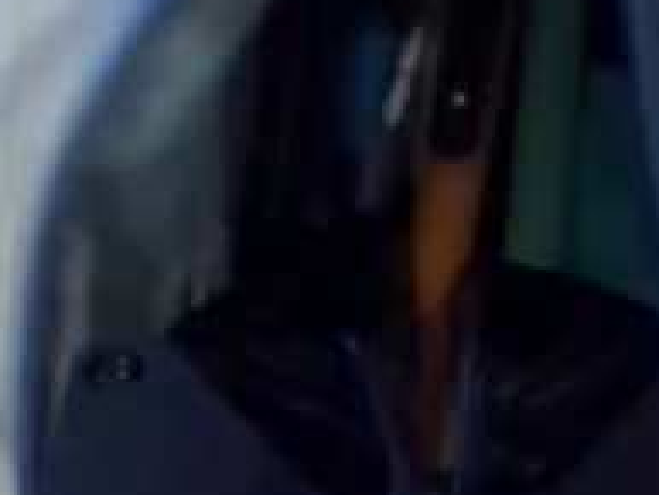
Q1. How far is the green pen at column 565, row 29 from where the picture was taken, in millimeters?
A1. 180

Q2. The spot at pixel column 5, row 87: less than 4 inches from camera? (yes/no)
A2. No.

